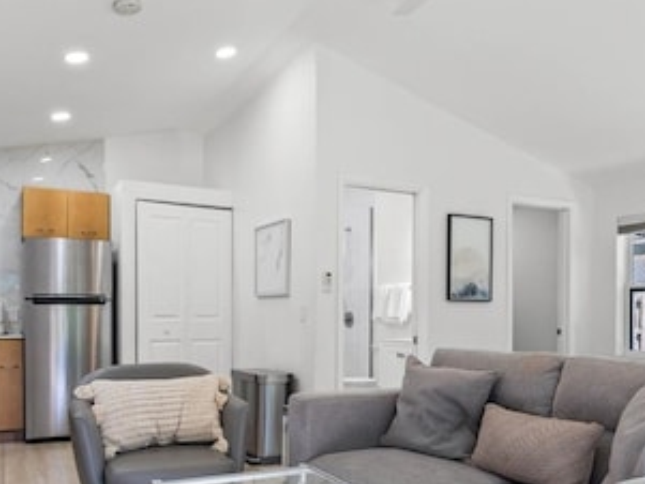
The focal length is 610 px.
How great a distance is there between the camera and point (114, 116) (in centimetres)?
507

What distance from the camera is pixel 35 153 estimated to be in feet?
18.3

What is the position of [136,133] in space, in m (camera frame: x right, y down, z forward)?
(-1.75, -0.97, 5.76)

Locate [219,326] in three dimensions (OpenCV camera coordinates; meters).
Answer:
(-0.89, 0.74, 5.14)

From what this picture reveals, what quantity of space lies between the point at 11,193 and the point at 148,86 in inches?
75.9

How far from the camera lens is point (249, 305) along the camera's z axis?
4.94m

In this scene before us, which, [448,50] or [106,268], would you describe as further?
[106,268]

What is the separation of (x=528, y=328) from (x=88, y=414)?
4478 mm

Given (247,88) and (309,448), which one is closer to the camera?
(309,448)

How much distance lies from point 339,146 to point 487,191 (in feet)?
4.44

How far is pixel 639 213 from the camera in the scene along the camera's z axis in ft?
16.7

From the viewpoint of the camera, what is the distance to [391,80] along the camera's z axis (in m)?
4.56

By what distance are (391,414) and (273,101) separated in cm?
282

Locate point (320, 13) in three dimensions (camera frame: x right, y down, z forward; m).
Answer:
(-0.03, -1.33, 3.89)

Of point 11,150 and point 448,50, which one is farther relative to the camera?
point 11,150

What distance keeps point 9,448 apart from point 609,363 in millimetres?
4411

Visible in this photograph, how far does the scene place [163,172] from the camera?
590cm

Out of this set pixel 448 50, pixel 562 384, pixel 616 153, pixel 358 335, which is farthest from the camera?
pixel 358 335

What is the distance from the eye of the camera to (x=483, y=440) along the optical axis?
2.29 m

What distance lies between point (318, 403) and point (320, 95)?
2.31 m

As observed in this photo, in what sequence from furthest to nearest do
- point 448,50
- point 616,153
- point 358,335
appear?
point 358,335, point 616,153, point 448,50

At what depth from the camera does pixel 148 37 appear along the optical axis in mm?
3661

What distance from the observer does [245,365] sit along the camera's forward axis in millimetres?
4918
